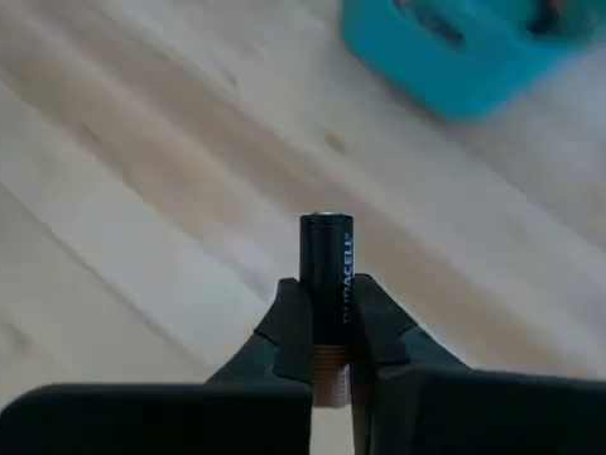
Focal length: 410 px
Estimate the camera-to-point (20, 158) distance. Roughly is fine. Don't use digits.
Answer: twenty-one centimetres
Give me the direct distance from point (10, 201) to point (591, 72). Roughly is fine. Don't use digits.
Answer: thirty-nine centimetres
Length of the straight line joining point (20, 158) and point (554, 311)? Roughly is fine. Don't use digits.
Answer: thirty-one centimetres
